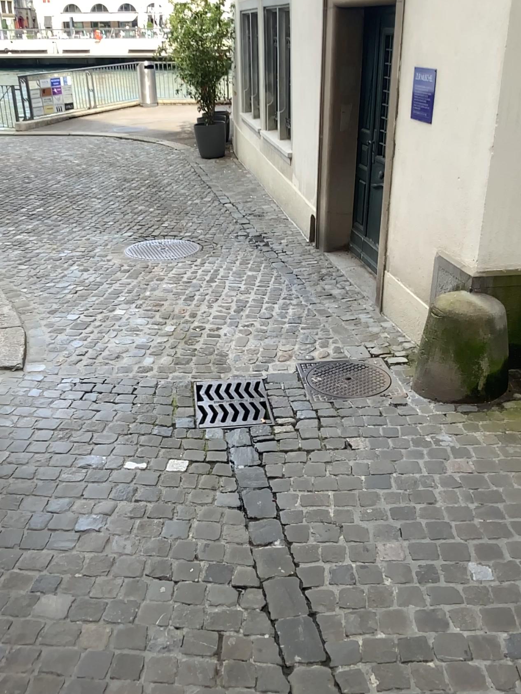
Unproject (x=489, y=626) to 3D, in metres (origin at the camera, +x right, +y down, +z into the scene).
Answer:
(0.67, 0.82, 1.93)

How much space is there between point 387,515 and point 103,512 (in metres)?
1.07

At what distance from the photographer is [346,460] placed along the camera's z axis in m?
2.84

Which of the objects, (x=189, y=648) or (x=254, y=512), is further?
(x=254, y=512)

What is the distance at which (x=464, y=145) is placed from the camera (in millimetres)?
3222

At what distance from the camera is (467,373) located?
3.22m

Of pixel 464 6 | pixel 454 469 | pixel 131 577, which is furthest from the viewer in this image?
pixel 464 6

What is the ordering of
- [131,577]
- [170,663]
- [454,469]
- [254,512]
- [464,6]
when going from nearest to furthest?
[170,663]
[131,577]
[254,512]
[454,469]
[464,6]

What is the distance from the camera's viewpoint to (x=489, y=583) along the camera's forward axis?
6.83 ft

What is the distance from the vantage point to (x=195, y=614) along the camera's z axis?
203 cm

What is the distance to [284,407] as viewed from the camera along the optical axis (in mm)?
3332

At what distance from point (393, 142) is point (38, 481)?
9.10ft

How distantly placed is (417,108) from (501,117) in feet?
2.47

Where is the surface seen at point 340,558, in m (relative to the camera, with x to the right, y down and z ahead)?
(0.27, 0.72, 2.25)

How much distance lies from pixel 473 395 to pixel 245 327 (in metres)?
1.61

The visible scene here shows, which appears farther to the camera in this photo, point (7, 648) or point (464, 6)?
point (464, 6)

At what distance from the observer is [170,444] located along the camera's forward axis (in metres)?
2.98

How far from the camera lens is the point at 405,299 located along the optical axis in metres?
4.13

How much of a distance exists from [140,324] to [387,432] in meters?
1.97

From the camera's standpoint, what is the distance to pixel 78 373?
3.65 meters

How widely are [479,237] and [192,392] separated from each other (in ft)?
5.45

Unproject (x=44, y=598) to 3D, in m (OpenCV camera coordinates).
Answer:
(-0.67, 0.78, 2.06)

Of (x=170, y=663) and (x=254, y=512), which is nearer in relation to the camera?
(x=170, y=663)
